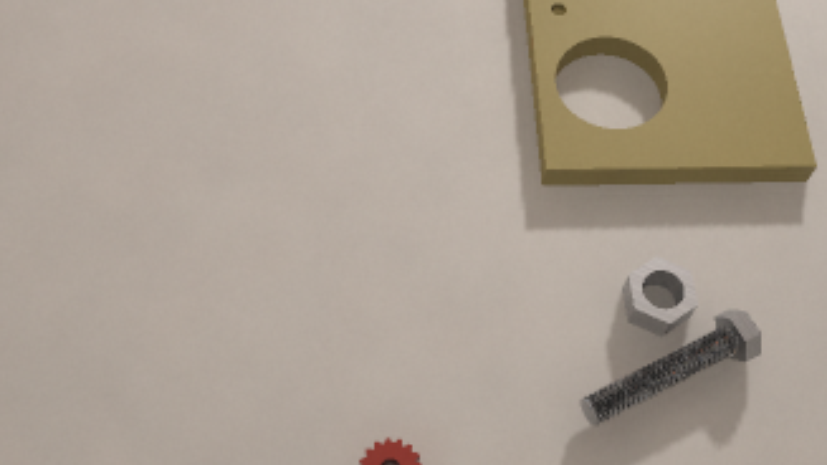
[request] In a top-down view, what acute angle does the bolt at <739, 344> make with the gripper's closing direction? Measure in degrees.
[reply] 29
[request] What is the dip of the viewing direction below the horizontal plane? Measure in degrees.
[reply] 61
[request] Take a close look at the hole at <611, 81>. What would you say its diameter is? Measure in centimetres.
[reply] 5.0
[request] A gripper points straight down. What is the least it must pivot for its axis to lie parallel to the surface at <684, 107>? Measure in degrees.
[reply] 90
